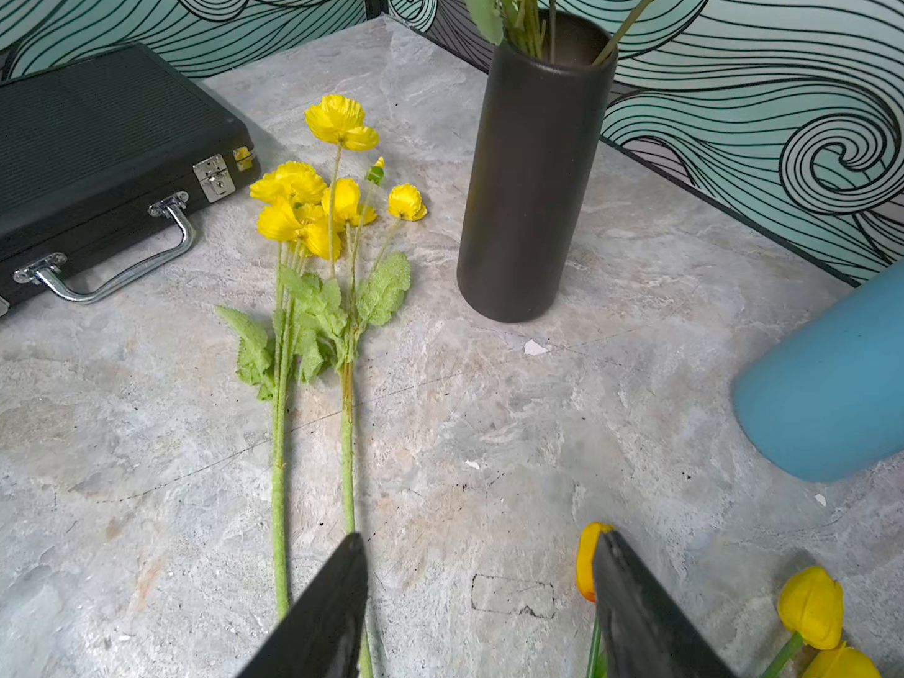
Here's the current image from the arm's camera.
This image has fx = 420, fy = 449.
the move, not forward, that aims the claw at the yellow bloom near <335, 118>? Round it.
Translate 5 inches left and 3 inches up.
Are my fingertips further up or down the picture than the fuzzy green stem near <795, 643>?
The fingertips are further up in the picture.
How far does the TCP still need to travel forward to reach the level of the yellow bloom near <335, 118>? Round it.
It's 15 inches.
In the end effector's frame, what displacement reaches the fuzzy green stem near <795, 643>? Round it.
Shift 8 inches right, 8 inches down and 4 inches forward.
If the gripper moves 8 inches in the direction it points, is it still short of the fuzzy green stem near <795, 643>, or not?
no
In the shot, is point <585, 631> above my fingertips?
No.
